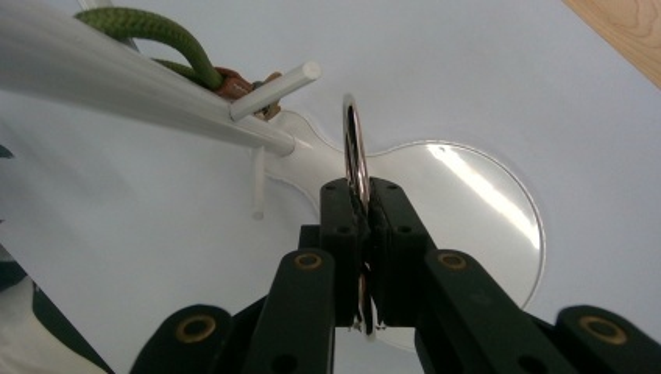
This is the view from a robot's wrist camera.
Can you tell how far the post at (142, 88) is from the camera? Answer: 0.095 meters
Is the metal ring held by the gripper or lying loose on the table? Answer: Held by the gripper
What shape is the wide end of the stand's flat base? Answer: Rounded
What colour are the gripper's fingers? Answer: Black
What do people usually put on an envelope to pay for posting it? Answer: A stamp
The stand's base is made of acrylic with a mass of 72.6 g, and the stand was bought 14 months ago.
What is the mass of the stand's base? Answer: 72.6 g
